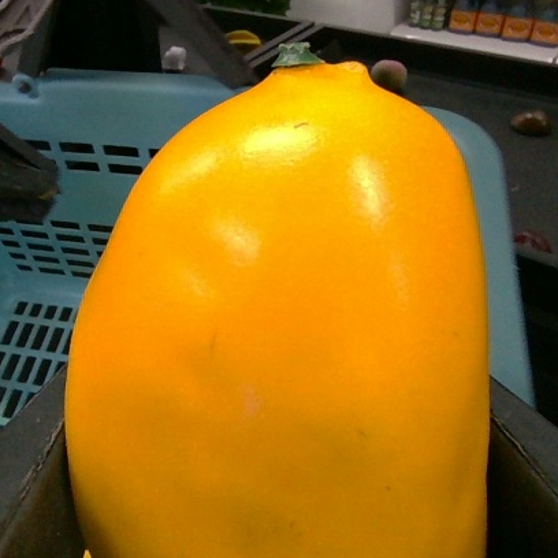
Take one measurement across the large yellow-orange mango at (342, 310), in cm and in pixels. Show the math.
Actual size ≈ 5.3 cm
Edges: (81, 310), (486, 310)
Size in pixels = 486 - 81 = 405 px
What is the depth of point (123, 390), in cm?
6.6
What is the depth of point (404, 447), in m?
0.061
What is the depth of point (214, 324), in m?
0.063
